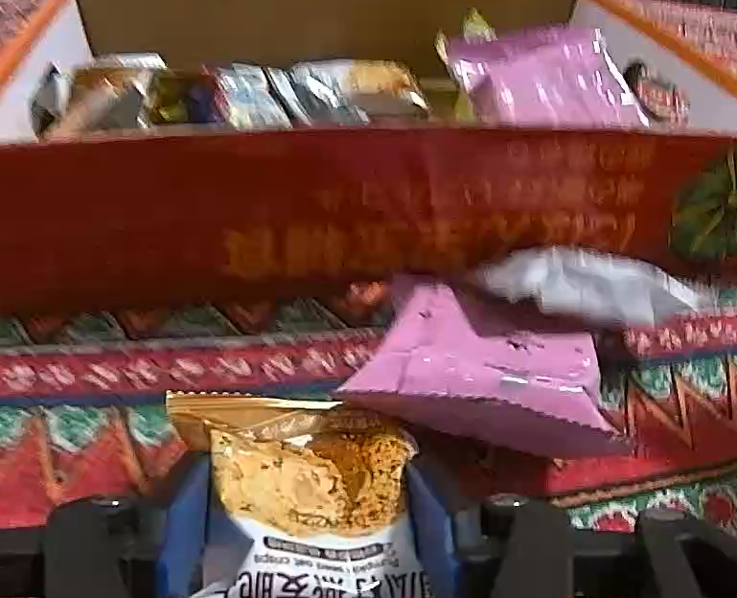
Give me the range from the camera to the crisp packet located at x=313, y=496. (in centimetres) Format: JSON
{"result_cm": 13.5}
Is the orange cardboard box located at x=323, y=218 farther from the camera than the pink packet located at x=548, y=80? Format: JSON
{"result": false}
Which one is deeper in the image, the spot at pixel x=343, y=533 or the spot at pixel x=694, y=255? Format: JSON
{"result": "spot at pixel x=694, y=255"}
depth of the white packet located at x=591, y=286
(in centimetres) Format: JSON
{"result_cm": 21.6}
Where along the depth axis is the spot at pixel x=730, y=303, counting from the camera? (in centimetres) Format: JSON
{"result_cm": 27.4}
Judge whether the spot at pixel x=221, y=105 lies more than 47 cm away from the camera. Format: JSON
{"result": false}
what is distance of the spot at pixel x=692, y=25 to the camera
(in centimetres) Format: JSON
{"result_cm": 67.7}
How far apart are the orange cardboard box located at x=323, y=218 and the crisp packet located at x=313, y=496 in real space, point to point? (in centimetres) Format: JSON
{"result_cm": 11.5}
